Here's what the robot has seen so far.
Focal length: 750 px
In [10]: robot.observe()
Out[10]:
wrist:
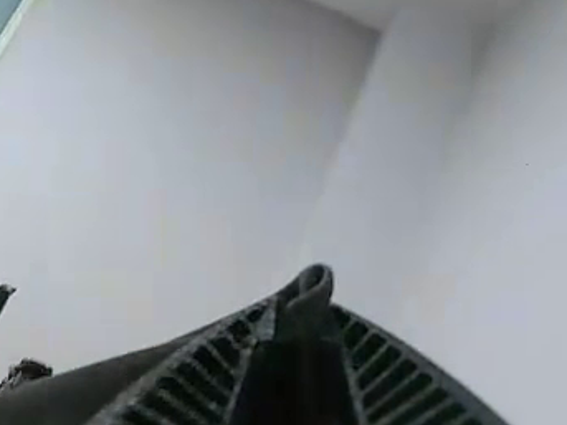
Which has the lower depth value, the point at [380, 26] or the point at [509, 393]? the point at [509, 393]
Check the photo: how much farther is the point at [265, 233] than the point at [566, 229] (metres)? 0.82 m
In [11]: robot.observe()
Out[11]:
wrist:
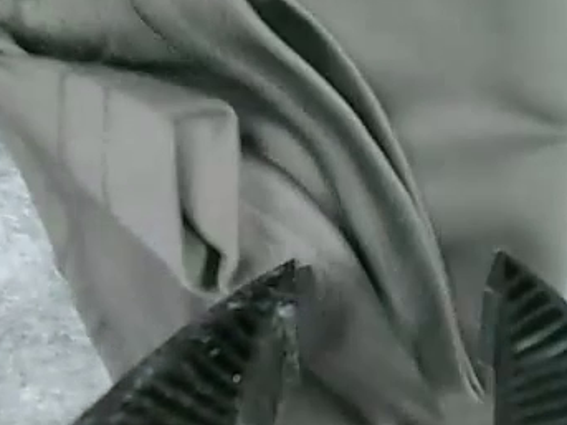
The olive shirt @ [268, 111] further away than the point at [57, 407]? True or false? false
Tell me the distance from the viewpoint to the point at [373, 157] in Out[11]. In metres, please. 0.15 m
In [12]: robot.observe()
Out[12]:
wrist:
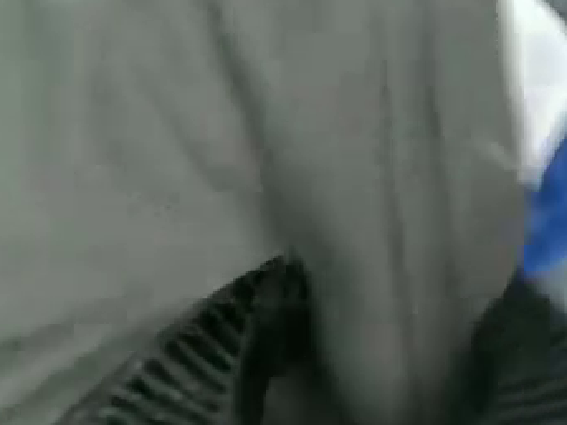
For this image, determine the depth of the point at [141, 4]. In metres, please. 0.17 m
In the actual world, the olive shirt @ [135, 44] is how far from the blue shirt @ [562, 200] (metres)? 0.12 m
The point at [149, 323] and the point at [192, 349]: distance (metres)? 0.06 m
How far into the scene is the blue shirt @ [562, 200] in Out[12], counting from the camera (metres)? 0.21 m
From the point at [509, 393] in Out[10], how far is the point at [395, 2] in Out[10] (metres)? 1.20 m
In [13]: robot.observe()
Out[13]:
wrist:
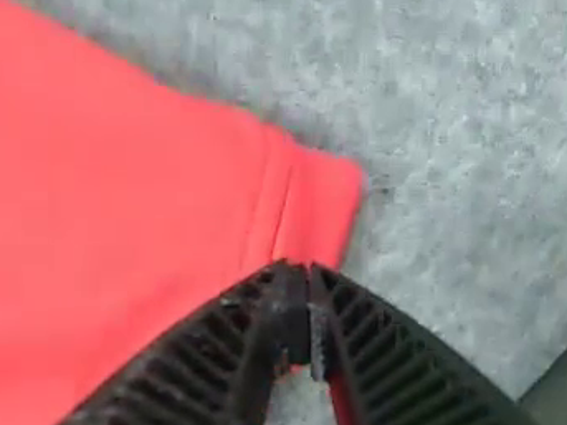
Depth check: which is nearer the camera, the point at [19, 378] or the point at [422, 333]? the point at [422, 333]
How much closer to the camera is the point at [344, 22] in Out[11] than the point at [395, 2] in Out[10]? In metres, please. 1.82 m
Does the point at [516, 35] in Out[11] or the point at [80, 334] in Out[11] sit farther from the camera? the point at [80, 334] in Out[11]
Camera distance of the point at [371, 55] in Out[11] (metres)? 0.15 m
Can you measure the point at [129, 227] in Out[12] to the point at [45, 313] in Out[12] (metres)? 0.03 m
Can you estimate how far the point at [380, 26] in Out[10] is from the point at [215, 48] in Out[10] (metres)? 0.46 m
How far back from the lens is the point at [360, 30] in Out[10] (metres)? 2.13 m
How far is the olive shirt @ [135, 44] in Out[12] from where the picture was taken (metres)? 0.17 m
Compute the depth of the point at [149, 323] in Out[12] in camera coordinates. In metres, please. 0.17 m
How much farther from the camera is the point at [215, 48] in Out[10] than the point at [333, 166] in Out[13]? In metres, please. 1.90 m
